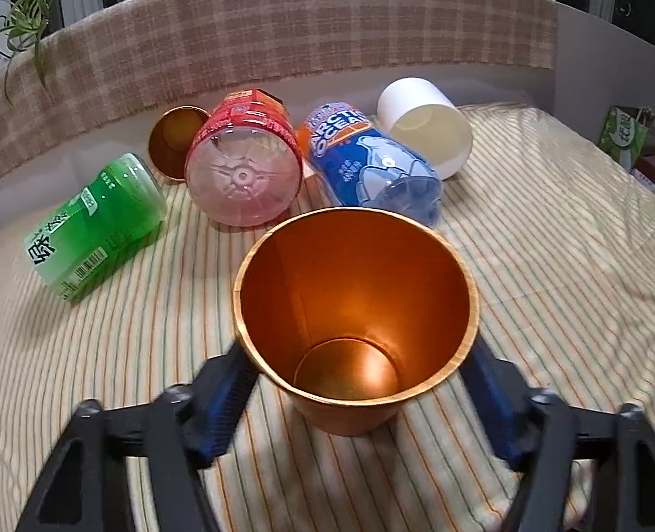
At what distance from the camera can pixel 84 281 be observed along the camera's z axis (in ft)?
0.67

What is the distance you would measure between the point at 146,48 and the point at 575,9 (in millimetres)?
631

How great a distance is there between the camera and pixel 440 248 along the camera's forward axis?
106 mm

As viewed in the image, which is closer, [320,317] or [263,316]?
[263,316]

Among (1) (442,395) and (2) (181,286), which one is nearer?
(1) (442,395)

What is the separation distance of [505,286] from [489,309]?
0.076 feet

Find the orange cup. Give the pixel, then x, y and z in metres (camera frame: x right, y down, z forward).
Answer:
(357,323), at (0.013, 0.026, 0.151)

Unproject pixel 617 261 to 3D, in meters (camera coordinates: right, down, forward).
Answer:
(0.226, 0.001, 0.189)

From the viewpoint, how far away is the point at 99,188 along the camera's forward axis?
0.650 ft

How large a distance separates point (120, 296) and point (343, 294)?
0.557 feet

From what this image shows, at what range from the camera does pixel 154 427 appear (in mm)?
61

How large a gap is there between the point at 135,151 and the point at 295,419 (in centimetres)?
34.9

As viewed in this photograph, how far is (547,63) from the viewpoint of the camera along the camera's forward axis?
0.36 metres

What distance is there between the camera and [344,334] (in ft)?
0.51

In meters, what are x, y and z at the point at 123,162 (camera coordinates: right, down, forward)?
(-0.156, -0.074, 0.210)

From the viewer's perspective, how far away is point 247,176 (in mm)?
212

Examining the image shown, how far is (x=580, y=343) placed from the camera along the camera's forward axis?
6.11 inches

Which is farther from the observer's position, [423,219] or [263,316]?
[423,219]
